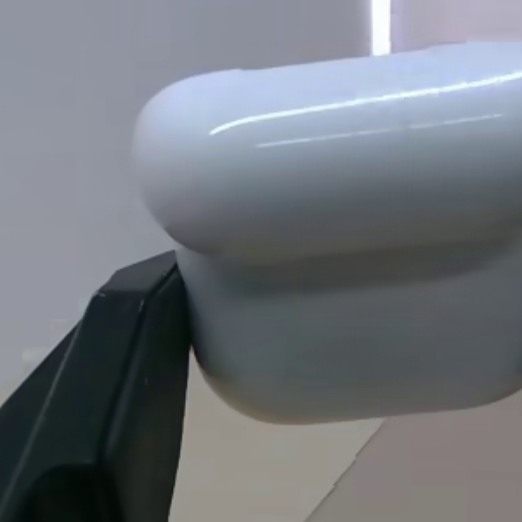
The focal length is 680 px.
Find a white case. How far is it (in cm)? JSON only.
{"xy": [366, 228], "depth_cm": 7.6}
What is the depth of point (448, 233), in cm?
7.8
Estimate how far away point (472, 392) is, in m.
0.09
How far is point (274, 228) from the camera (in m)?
0.08
